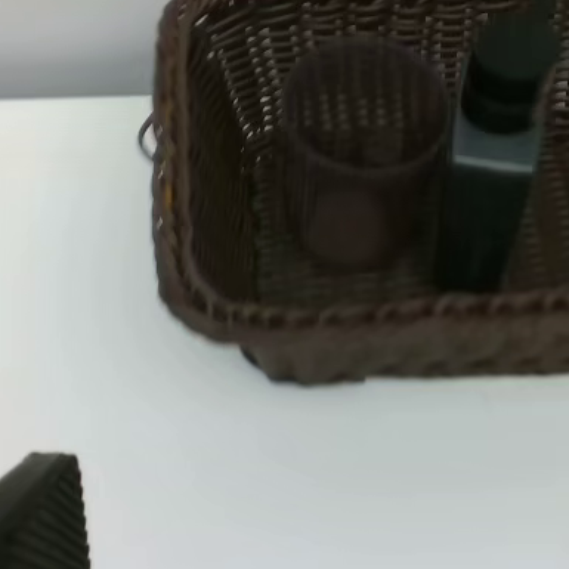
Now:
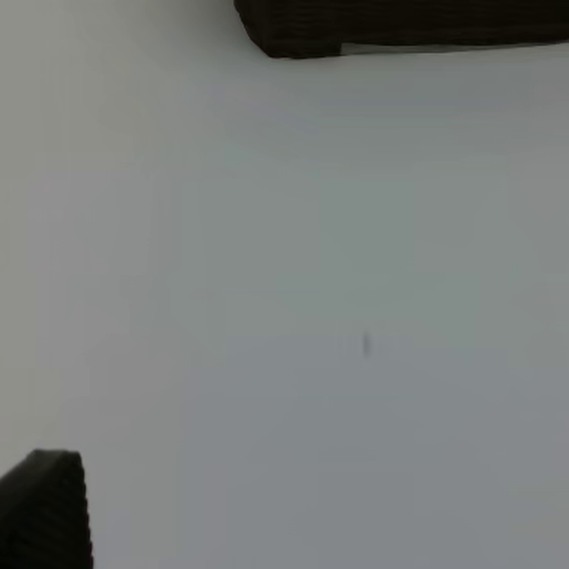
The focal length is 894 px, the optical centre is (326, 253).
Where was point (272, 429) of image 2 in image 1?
out of view
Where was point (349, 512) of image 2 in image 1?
out of view
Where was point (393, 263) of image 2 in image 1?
out of view
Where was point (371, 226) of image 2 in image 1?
out of view
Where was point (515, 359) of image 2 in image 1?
out of view
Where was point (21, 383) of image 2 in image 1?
out of view
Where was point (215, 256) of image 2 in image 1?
out of view
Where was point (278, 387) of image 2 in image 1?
out of view
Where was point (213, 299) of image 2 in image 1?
out of view
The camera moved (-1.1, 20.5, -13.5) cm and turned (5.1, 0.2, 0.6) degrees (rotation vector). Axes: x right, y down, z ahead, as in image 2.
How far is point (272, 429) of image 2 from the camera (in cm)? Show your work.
In image 1: out of view, so can't triangulate
Estimated depth: about 39.6 cm
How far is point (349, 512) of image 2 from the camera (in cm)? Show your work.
In image 1: out of view, so can't triangulate
Estimated depth: about 37.5 cm
